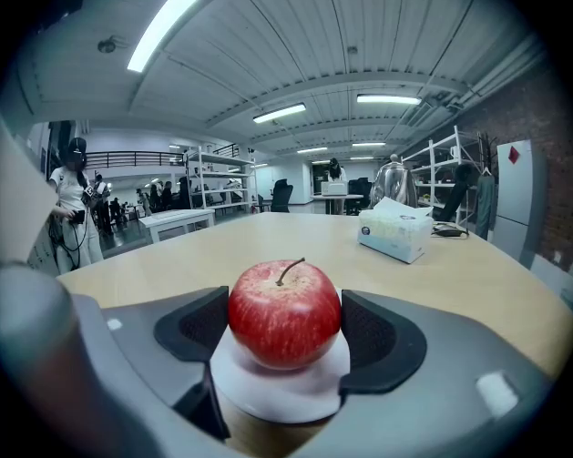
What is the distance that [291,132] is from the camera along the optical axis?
12.396 ft

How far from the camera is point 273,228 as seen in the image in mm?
496

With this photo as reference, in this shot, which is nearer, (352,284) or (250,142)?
(352,284)

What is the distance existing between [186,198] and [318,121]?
4.173m

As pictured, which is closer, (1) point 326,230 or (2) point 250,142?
(1) point 326,230

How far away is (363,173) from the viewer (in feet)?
15.032

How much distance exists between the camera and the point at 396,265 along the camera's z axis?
20.1 centimetres

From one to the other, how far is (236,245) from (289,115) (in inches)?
154.77

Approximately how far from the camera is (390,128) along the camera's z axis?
3084 mm

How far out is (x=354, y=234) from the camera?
14.65 inches

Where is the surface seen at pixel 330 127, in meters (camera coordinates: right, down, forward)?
(1.279, -2.933, 3.313)

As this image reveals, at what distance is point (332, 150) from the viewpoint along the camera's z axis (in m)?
4.671

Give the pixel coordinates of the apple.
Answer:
(284, 313)

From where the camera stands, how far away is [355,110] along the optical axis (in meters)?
2.537

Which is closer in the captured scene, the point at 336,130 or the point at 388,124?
the point at 388,124

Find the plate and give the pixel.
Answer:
(284,391)

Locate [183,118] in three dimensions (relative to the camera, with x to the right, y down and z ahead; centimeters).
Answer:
(-239.7, -254.3, 218.3)

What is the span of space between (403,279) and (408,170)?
0.338m

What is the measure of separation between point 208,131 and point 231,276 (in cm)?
440.4
